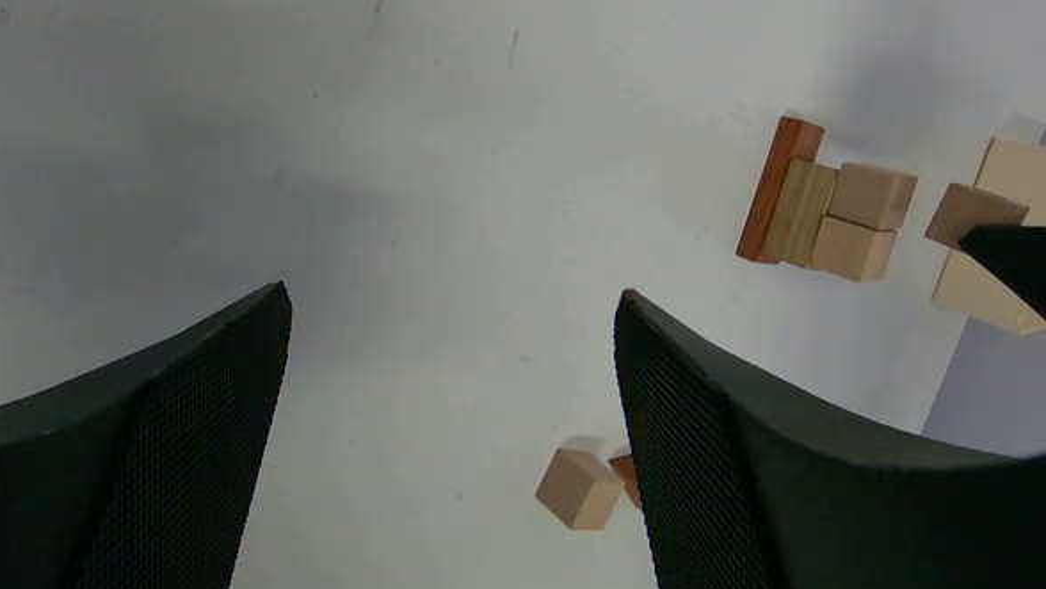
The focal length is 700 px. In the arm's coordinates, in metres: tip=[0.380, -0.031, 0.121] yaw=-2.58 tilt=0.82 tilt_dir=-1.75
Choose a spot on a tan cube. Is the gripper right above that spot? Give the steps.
Tan cube: pixel (580, 492)
Going straight down, the gripper lands at: (263, 182)
Offset right in the image ≈ 0.148 m
Offset up in the image ≈ -0.186 m
Image right, in the arm's axes = (cos(yaw), sin(yaw)) = (cos(-2.58), sin(-2.58)) = (-0.846, -0.533)
Image up, in the arm's axes = (-sin(yaw), cos(yaw)) = (0.533, -0.846)
Move = offset right × image right + offset up × image up = 0.148 × (-0.846, -0.533) + (-0.186) × (0.533, -0.846) = (-0.224, 0.078) m
New position = tip + move = (0.380, -0.031) + (-0.224, 0.078) = (0.156, 0.047) m
Distance to move = √((-0.224)² + 0.078²) = 0.237 m
Lined up (within 0.02 m)? 0.237 ≥ 0.02, so no
